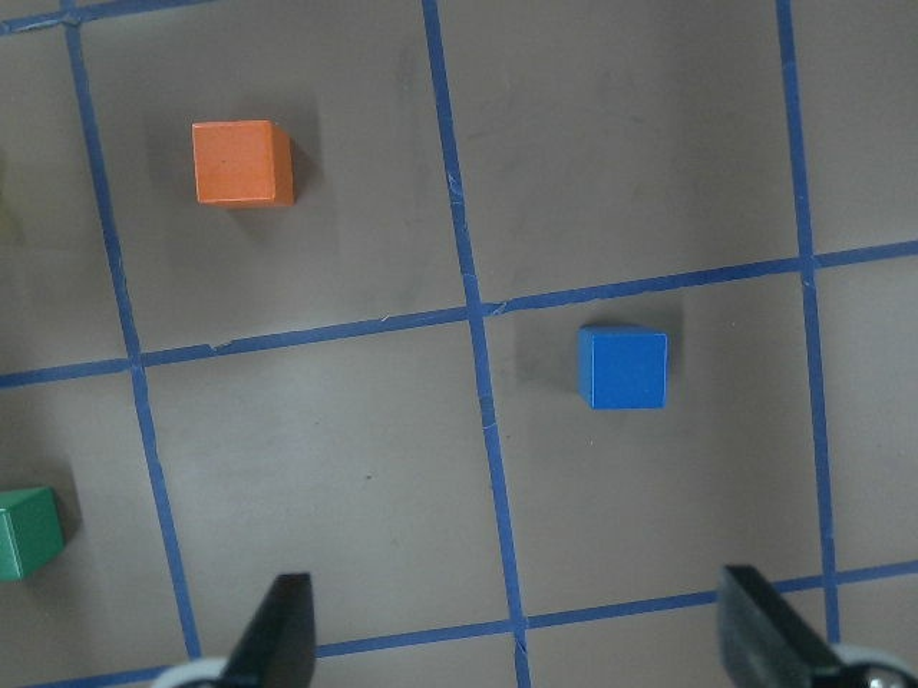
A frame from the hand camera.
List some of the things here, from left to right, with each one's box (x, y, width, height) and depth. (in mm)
green cube: [0, 487, 63, 93]; 457 mm
orange cube: [192, 120, 102, 88]; 410 mm
blue cube: [578, 327, 89, 83]; 427 mm

